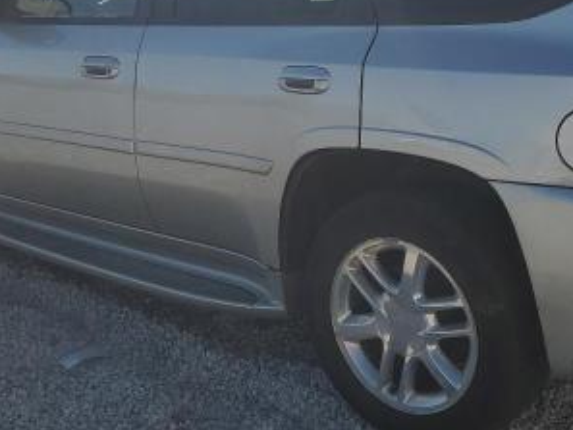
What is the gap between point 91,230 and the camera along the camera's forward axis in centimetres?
382

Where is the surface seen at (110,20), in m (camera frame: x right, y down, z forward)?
(-0.64, -0.72, 3.52)

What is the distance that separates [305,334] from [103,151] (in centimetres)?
103

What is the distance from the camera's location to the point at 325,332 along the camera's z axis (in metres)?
2.99

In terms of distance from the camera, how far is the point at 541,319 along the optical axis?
8.11 ft

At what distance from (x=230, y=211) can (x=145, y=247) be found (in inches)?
21.9

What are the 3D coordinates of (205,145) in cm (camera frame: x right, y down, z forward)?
(-26, -23, 314)

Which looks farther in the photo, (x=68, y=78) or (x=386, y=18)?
(x=68, y=78)

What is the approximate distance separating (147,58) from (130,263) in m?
0.76

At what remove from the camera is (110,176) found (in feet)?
11.7

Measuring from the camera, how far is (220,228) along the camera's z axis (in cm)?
323

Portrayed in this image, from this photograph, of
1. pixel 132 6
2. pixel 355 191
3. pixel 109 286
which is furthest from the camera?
pixel 109 286

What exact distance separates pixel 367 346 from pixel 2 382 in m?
1.31

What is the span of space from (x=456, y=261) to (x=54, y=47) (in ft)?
6.28

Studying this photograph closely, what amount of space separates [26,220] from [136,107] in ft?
3.27

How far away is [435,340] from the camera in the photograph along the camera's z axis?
9.01 ft

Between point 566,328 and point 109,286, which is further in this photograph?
point 109,286

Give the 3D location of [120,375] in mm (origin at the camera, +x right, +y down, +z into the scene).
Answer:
(-573, 552, 3455)

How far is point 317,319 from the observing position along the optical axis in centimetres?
300

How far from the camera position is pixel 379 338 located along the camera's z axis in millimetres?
2917

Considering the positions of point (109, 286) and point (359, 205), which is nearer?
point (359, 205)

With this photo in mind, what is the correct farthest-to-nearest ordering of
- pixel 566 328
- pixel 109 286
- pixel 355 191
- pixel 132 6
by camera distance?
1. pixel 109 286
2. pixel 132 6
3. pixel 355 191
4. pixel 566 328

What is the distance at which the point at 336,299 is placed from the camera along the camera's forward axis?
2.93 metres
